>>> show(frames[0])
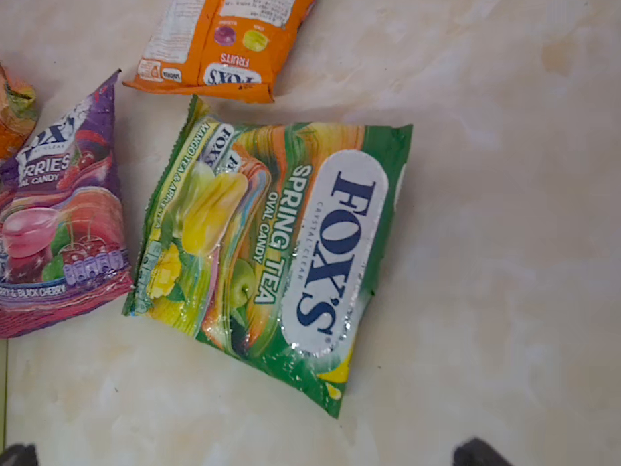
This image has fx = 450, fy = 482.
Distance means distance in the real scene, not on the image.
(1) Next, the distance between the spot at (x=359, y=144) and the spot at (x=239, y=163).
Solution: 67 mm
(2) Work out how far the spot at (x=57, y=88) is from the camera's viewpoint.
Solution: 365 mm
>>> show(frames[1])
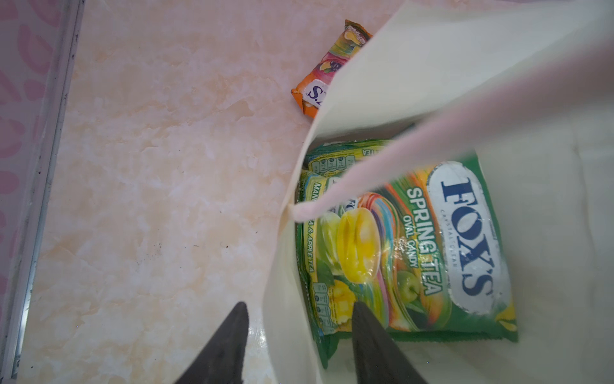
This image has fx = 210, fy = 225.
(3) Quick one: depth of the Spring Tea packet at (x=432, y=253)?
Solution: 150 mm
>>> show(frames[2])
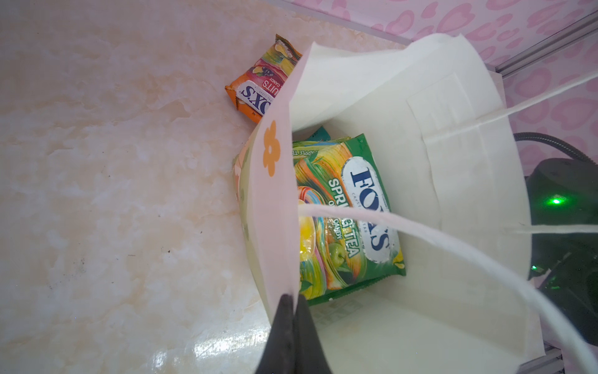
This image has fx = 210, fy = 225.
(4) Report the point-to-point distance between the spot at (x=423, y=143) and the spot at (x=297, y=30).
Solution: 333 mm
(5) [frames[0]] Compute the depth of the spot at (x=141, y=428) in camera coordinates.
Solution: 259 mm
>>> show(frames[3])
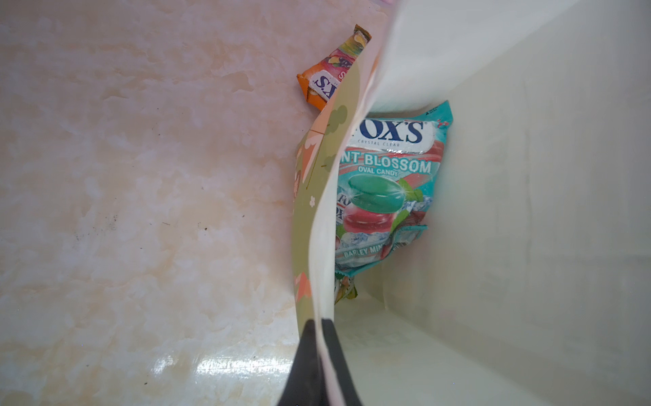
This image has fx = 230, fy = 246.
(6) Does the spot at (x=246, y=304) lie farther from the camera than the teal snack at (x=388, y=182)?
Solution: Yep
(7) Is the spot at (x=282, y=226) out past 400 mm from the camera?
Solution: Nope
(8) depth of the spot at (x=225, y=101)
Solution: 305 mm
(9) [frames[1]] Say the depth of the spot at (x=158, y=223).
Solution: 307 mm
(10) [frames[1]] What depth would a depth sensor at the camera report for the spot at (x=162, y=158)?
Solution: 316 mm
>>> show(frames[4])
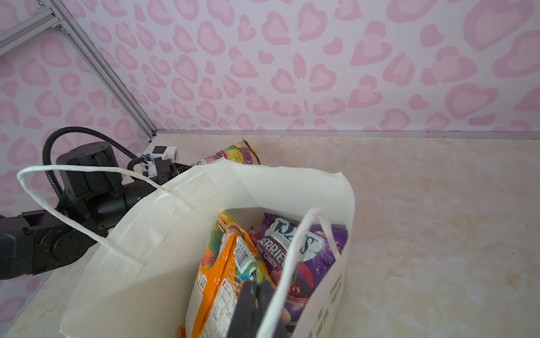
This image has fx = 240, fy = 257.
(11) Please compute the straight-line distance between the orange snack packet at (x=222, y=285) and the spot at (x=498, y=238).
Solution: 402 mm
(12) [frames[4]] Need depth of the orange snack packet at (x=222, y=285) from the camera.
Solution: 229 mm
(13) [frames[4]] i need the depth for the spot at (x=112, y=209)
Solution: 336 mm
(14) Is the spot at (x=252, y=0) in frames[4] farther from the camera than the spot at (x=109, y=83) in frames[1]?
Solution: Yep
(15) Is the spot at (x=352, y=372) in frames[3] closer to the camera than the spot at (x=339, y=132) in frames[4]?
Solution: Yep
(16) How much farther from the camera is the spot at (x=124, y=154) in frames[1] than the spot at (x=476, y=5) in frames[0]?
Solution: 42 mm
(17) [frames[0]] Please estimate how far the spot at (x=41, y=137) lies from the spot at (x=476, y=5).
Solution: 299 mm
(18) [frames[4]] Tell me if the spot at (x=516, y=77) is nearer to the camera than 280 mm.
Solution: Nope
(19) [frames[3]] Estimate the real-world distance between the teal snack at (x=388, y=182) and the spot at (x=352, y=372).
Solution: 141 mm
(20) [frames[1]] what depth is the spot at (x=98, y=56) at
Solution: 325 mm
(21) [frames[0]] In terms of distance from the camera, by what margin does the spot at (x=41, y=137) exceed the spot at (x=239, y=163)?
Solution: 48 mm
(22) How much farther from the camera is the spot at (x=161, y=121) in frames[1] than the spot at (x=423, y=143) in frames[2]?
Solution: 130 mm
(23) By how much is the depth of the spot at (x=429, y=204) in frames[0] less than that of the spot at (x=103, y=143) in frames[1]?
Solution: 65 mm
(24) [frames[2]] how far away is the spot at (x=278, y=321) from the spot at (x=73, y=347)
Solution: 331 mm
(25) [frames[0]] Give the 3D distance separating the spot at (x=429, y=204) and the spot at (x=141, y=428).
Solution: 203 mm
